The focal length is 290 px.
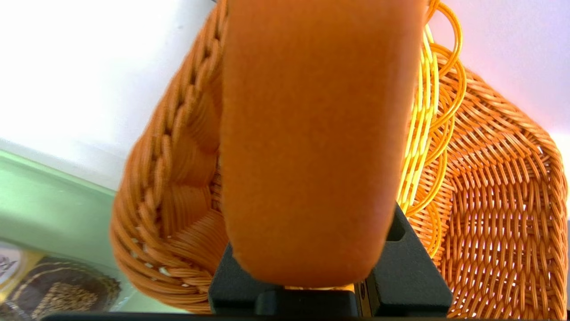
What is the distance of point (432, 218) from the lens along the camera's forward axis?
0.271 meters

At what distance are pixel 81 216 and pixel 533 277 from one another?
31.8cm

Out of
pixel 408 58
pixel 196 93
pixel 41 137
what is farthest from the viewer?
pixel 41 137

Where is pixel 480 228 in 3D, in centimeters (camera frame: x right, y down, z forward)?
(17.6, 6.0, 26.1)

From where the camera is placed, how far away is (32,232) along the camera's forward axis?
158 mm

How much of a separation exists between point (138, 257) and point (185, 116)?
5.9 cm

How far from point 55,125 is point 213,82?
0.382ft

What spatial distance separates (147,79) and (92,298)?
13.9 cm

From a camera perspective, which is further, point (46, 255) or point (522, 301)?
point (522, 301)

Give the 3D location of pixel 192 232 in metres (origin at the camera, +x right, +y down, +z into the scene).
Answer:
(-0.040, 0.030, 0.122)

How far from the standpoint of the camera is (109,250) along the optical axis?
17.0cm

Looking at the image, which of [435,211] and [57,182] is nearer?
[57,182]

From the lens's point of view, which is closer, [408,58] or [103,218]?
[408,58]

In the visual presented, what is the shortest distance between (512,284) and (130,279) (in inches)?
10.62

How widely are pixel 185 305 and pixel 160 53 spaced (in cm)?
17.6

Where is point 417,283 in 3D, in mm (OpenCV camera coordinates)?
(31, 28, 68)

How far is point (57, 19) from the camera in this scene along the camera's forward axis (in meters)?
0.186

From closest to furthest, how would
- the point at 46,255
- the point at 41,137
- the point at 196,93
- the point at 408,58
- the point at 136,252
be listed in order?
1. the point at 408,58
2. the point at 136,252
3. the point at 196,93
4. the point at 46,255
5. the point at 41,137

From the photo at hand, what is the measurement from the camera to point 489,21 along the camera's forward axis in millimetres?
179

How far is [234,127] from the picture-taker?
51 mm

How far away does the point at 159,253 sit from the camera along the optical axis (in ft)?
0.353

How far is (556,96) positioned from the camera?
217mm

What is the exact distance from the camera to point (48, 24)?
18.3 centimetres
